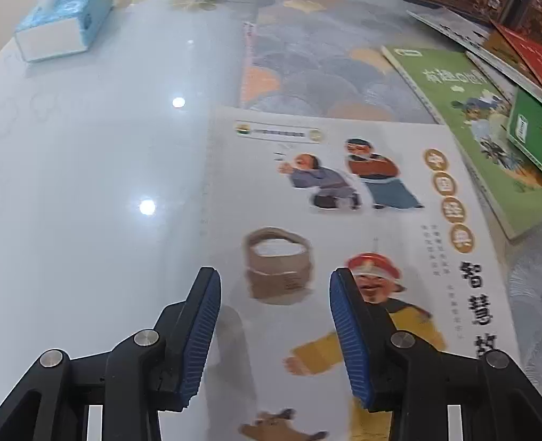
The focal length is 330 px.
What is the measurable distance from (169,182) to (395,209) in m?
0.14

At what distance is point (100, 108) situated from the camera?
9.45 inches

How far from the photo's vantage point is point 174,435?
0.12 meters

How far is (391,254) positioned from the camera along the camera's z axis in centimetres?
15.9

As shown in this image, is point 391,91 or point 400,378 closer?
point 400,378

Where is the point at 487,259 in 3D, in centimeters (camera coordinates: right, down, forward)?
(12.7, 2.5, 16.2)

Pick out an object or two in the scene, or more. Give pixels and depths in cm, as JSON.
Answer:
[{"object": "table", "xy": [36, 210], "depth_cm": 18.9}, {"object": "tissue box", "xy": [68, 18], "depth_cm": 24.1}, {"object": "grey-and-orange scalloped mat", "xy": [318, 61], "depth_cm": 27.5}, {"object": "white book", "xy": [345, 242], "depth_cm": 16.0}]

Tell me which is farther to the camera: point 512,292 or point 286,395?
point 512,292

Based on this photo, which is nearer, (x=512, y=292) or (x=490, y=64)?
(x=512, y=292)

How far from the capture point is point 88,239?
7.20 inches

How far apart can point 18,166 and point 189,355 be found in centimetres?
23.8

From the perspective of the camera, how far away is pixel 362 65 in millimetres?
278

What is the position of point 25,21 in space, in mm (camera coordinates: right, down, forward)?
(-272, -209, 232)

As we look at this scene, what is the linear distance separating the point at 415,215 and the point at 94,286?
0.19m

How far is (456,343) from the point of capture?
5.42 inches

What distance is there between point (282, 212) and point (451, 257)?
98 mm

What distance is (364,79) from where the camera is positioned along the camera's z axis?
0.27 metres

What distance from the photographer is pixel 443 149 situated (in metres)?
0.20
